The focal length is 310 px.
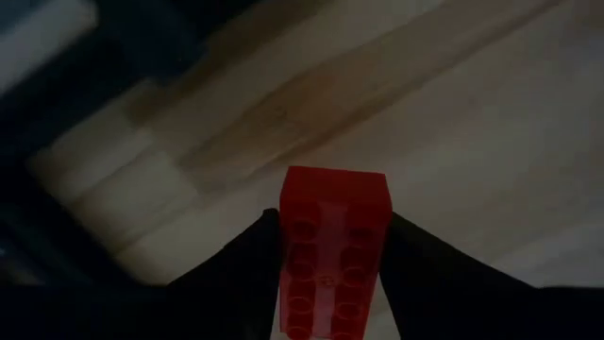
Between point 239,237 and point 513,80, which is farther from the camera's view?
point 513,80

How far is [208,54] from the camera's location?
0.126 meters

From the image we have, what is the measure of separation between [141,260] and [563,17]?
0.750ft

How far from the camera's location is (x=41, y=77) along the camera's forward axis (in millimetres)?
106

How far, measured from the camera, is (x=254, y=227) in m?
0.088

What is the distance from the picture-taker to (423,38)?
0.424ft

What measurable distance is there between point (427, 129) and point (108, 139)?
0.147 meters

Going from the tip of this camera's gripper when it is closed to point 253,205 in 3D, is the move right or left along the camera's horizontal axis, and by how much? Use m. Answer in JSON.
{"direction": "left", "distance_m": 0.035}

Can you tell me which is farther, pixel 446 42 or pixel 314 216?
pixel 446 42

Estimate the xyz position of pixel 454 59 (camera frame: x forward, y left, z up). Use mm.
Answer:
(133, -66, 50)

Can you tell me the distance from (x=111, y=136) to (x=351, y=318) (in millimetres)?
125

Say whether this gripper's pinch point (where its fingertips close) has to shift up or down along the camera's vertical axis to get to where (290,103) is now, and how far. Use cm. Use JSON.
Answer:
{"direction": "up", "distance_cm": 5.0}

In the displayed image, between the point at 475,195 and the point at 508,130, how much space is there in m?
0.035

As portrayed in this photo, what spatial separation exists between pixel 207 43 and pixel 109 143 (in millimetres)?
63

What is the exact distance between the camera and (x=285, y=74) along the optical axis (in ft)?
0.430

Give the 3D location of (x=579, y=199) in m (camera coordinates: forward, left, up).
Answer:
(0.161, -0.147, -0.014)

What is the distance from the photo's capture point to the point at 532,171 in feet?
0.505

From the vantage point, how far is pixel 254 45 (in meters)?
0.126

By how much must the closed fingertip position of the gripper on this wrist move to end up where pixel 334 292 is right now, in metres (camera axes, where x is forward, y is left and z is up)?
(-0.015, 0.001, -0.018)

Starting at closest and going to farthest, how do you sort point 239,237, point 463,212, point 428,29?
point 239,237 < point 428,29 < point 463,212

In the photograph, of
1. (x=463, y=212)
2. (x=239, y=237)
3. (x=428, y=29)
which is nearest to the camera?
(x=239, y=237)

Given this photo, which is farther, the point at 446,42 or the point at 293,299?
the point at 446,42

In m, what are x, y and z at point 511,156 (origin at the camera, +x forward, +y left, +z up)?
(0.150, -0.103, 0.008)

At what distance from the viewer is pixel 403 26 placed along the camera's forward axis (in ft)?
0.418

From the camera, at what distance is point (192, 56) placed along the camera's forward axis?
0.335 feet

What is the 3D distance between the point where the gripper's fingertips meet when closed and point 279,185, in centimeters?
4.7

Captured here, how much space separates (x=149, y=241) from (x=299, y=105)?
0.103m
